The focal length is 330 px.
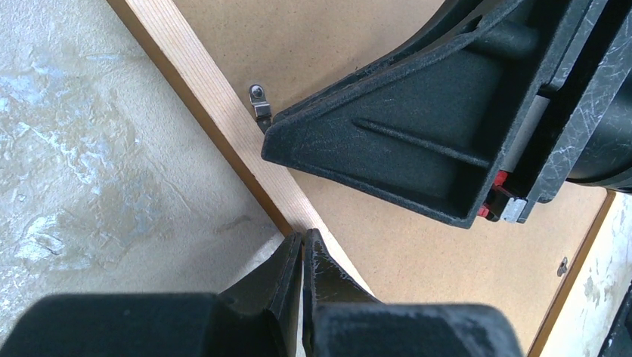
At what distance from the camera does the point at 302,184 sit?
164 millimetres

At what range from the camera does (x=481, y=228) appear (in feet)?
0.79

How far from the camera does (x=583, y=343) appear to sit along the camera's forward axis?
0.35 meters

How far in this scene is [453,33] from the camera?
0.337 ft

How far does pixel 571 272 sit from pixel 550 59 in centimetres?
32.2

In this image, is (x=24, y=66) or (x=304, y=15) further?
(x=304, y=15)

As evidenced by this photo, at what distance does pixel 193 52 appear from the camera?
0.416 ft

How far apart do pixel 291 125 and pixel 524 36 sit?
0.258 ft

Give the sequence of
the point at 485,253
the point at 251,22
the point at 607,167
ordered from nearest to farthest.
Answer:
the point at 607,167 < the point at 251,22 < the point at 485,253

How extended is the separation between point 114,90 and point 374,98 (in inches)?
4.00

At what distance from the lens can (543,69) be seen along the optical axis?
0.09 m

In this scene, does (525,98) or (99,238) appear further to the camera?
(99,238)

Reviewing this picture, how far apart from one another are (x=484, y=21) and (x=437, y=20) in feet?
0.15

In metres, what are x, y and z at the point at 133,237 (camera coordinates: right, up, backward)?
(-0.074, -0.024, -0.132)

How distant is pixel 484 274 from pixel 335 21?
0.21 metres

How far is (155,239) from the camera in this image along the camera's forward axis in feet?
0.45

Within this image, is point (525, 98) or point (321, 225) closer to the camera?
point (525, 98)

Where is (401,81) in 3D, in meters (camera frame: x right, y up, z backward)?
(0.029, 0.033, -0.110)

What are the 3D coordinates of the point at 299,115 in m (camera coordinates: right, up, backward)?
(-0.006, 0.022, -0.116)

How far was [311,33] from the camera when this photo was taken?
16.5cm

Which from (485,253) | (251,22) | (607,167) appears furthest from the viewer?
(485,253)

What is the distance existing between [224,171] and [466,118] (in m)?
0.10

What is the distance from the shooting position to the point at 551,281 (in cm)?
30.0
